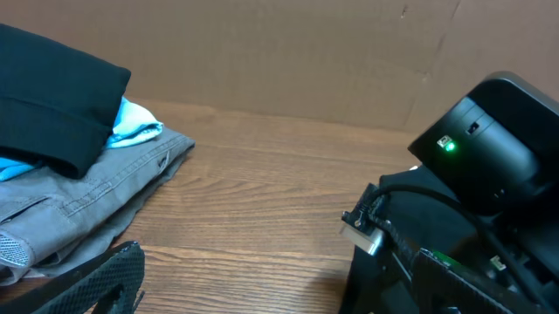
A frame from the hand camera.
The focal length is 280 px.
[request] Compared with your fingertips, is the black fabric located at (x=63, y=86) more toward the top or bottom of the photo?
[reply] Top.
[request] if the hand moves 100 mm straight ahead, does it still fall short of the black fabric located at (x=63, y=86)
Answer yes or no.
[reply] Yes.
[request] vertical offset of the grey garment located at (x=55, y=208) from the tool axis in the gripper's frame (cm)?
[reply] down 5.6
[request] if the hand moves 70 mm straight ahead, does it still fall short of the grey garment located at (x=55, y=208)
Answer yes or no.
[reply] Yes.
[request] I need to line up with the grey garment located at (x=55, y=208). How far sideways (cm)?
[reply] left 17.1
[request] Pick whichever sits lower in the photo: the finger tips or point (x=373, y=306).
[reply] Point (x=373, y=306).
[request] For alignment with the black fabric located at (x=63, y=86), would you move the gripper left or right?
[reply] left
